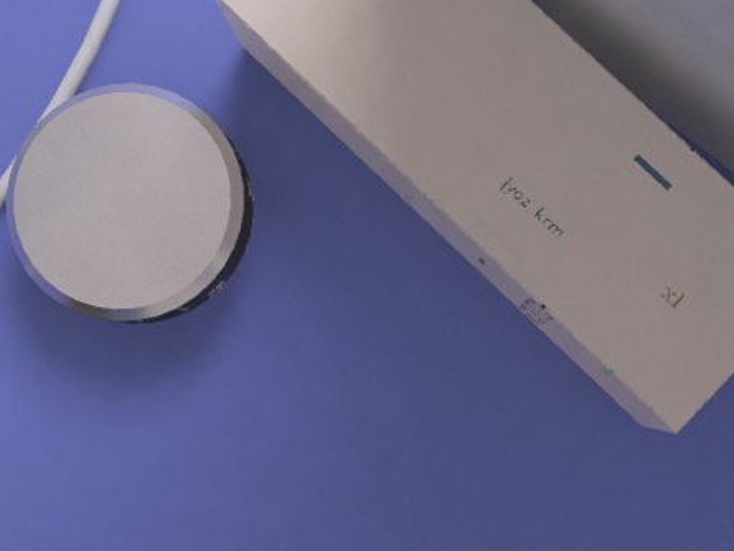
Please give distance of the box at pixel <515, 144> from the can at pixel <129, 205>. 14.0 centimeters
Using depth, how far is the surface at <690, 109> from the surface at <170, 187>? 18.4 centimeters
Compute the depth of the box at pixel <515, 144> in camera coordinates. 44.3 centimeters
Depth reading at the can at pixel <129, 205>? 48.7 centimeters
